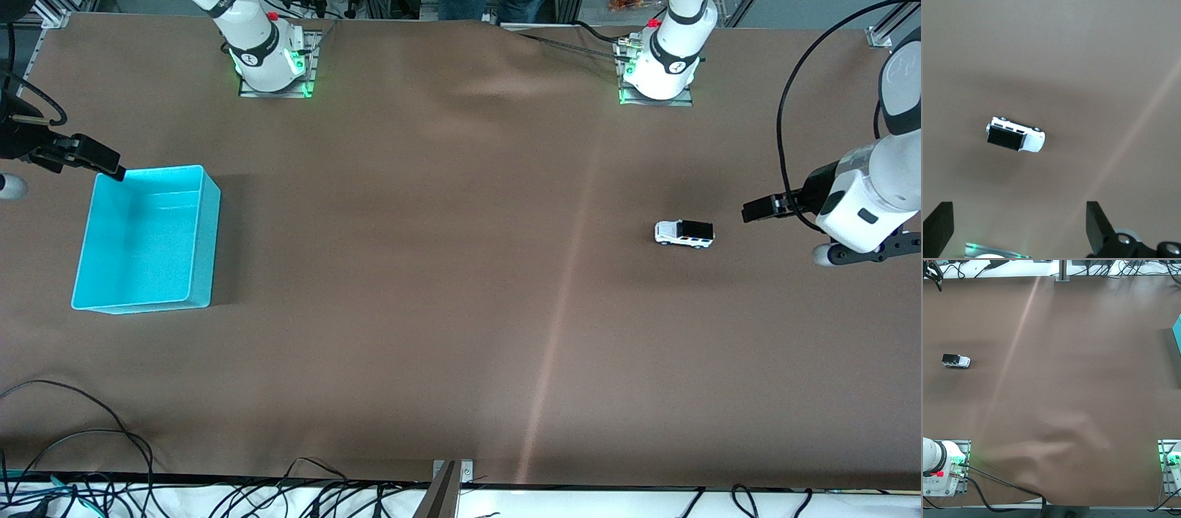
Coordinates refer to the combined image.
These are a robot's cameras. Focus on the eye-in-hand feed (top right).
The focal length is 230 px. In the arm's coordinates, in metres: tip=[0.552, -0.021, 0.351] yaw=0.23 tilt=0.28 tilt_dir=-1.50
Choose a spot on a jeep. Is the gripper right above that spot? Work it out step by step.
Jeep: at (1016, 136)
Where the gripper would land: (1036, 91)
Gap right in the image ≈ -0.042 m
Gap up in the image ≈ -0.089 m
Image right, in the arm's axes = (cos(yaw), sin(yaw)) = (cos(0.23), sin(0.23)) = (0.974, 0.228)
Image up, in the arm's axes = (-sin(yaw), cos(yaw)) = (-0.228, 0.974)
Move = gap right * image right + gap up * image up = -0.042 * (0.974, 0.228) + (-0.089) * (-0.228, 0.974) = (-0.021, -0.096) m
Goal = tip + move = (0.552, -0.021) + (-0.021, -0.096) = (0.531, -0.117) m
Length of the move = sqrt((-0.021)^2 + (-0.096)^2) = 0.098 m
Lined up (within 0.02 m)? 0.098 >= 0.02, so no
